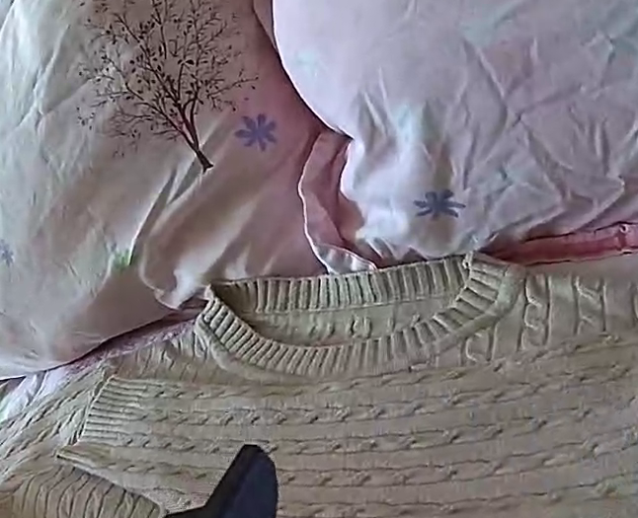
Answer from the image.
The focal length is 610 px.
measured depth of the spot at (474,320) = 0.328 m
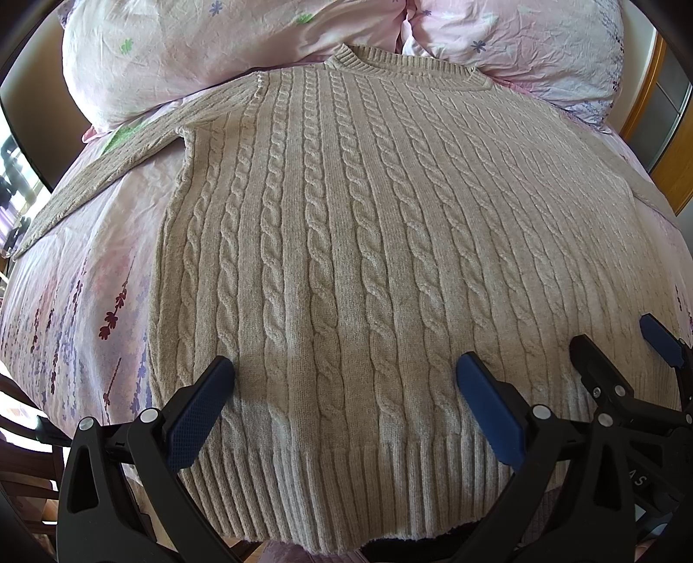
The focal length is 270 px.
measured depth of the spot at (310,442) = 0.095 m
